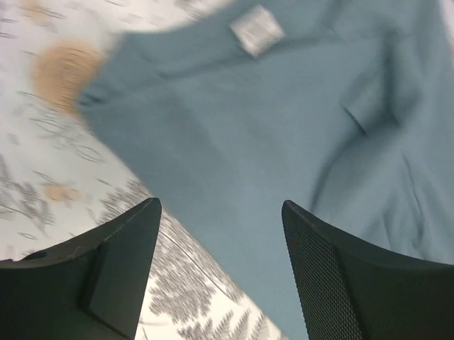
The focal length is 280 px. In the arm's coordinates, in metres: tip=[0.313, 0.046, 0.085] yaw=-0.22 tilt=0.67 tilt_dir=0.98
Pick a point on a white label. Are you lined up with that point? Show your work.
White label: pixel (257, 30)
Going straight down, the gripper lands at: (194, 173)
Gap right in the image ≈ 0.046 m
Gap up in the image ≈ 0.103 m
Image right, in the arm's axes = (cos(yaw), sin(yaw)) = (cos(-0.22), sin(-0.22)) = (0.976, -0.218)
Image up, in the arm's axes = (-sin(yaw), cos(yaw)) = (0.218, 0.976)
Move = gap right * image right + gap up * image up = 0.046 * (0.976, -0.218) + 0.103 * (0.218, 0.976) = (0.067, 0.090) m
New position = tip + move = (0.313, 0.046) + (0.067, 0.090) = (0.380, 0.136) m
Length of the move = sqrt(0.067^2 + 0.090^2) = 0.112 m
Lined up (within 0.02 m)? 0.112 >= 0.02, so no
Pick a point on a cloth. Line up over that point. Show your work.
Cloth: pixel (333, 123)
Going straight down, the gripper lands at: (194, 173)
Gap right in the image ≈ 0.118 m
Gap up in the image ≈ 0.037 m
Image right, in the arm's axes = (cos(yaw), sin(yaw)) = (cos(-0.22), sin(-0.22)) = (0.976, -0.218)
Image up, in the arm's axes = (-sin(yaw), cos(yaw)) = (0.218, 0.976)
Move = gap right * image right + gap up * image up = 0.118 * (0.976, -0.218) + 0.037 * (0.218, 0.976) = (0.123, 0.010) m
New position = tip + move = (0.313, 0.046) + (0.123, 0.010) = (0.436, 0.056) m
Length of the move = sqrt(0.123^2 + 0.010^2) = 0.123 m
Lined up before the move (within 0.02 m)? 0.123 >= 0.02, so no
